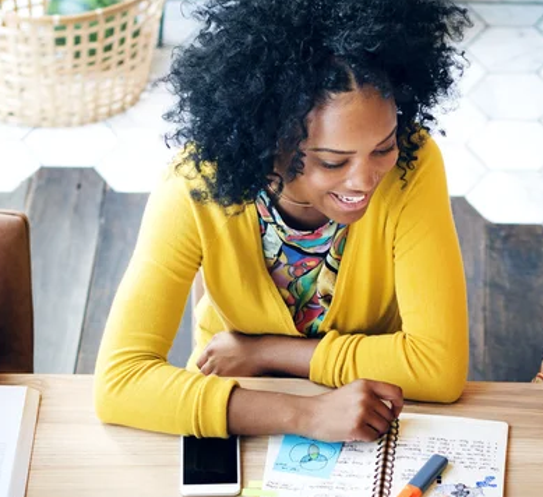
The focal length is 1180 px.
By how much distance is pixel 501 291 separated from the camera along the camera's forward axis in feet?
9.27

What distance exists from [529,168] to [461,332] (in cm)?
162

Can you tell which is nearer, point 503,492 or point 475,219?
point 503,492

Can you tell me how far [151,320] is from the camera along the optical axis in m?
1.68

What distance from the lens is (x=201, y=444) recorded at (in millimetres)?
1559

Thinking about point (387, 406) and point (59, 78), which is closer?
point (387, 406)

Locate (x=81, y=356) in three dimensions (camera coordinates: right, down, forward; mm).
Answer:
(-433, 247, 2701)

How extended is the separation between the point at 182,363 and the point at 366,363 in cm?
104

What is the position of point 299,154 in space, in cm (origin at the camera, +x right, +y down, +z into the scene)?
(4, -13, 159)

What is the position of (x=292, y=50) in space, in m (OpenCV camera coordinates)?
(0.03, -0.25, 1.53)

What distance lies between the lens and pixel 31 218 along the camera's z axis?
3018 mm

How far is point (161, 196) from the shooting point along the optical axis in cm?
173

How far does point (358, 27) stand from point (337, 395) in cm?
48

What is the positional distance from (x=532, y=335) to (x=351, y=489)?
53.8 inches

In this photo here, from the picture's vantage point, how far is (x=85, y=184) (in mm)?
3142

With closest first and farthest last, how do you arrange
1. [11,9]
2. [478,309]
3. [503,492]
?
1. [503,492]
2. [478,309]
3. [11,9]

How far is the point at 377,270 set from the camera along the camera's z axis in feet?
5.78

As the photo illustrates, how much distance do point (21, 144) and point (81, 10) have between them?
42 centimetres

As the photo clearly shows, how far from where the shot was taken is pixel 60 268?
290cm

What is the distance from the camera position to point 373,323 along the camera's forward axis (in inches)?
72.7

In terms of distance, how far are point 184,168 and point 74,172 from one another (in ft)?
5.06

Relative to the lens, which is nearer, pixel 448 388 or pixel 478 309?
pixel 448 388

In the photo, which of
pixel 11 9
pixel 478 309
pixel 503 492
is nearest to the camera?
pixel 503 492
